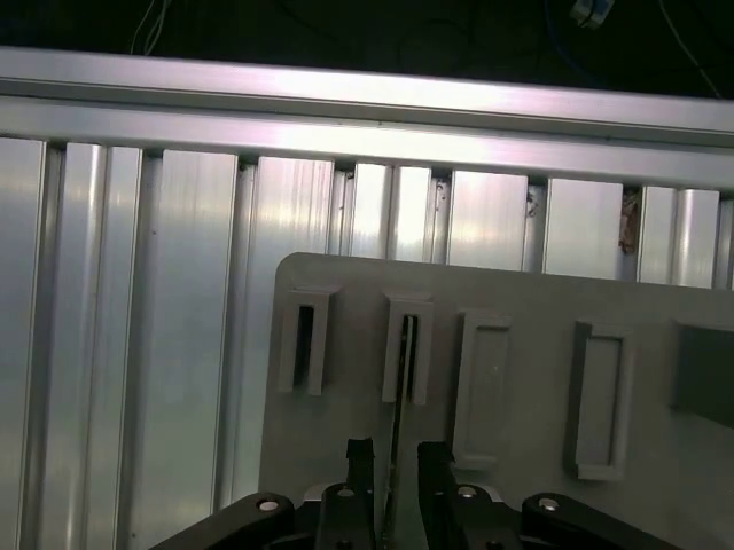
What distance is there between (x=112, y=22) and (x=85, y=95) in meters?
1.033

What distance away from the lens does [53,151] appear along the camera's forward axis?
190 mm

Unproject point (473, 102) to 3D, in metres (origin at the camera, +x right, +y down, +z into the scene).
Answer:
(0.044, -0.073, 0.185)

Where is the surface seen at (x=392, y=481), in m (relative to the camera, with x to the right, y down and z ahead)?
(0.011, 0.077, 0.174)

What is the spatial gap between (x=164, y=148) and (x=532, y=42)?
1025 millimetres

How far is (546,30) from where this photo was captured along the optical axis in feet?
3.224

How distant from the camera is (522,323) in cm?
17.8

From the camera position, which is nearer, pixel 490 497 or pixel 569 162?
pixel 490 497

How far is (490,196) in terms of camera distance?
0.187m

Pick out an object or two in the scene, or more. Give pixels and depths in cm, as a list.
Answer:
- slotted block (423, 350): 15.7 cm
- grey fixture plate (540, 391): 17.9 cm
- ribbed aluminium table (149, 345): 18.8 cm

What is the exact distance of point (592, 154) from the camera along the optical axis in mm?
186

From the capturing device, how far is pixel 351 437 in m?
0.180

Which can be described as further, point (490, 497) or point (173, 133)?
point (173, 133)

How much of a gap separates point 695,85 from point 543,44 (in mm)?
349

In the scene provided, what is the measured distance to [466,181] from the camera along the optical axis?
187 millimetres

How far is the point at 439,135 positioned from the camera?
0.187m

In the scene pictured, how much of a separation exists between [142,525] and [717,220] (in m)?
0.272
